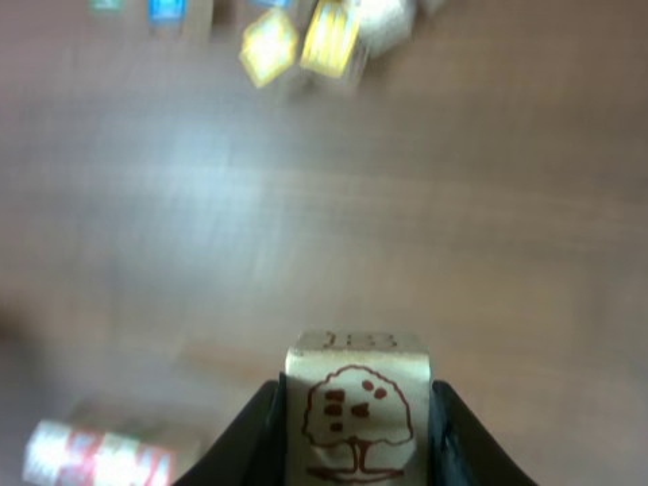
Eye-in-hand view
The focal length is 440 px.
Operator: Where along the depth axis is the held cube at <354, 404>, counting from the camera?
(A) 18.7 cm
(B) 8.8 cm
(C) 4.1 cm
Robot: B
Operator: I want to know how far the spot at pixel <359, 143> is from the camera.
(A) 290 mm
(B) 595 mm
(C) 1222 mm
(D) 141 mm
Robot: A
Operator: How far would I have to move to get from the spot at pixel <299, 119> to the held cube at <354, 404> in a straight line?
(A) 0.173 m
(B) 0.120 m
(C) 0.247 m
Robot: C
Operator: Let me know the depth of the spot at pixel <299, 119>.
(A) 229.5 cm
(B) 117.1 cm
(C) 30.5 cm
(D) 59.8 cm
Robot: C
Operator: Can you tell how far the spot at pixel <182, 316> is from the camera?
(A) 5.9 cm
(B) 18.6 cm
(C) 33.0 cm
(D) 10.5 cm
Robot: C
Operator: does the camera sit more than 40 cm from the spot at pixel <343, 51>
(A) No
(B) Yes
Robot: A
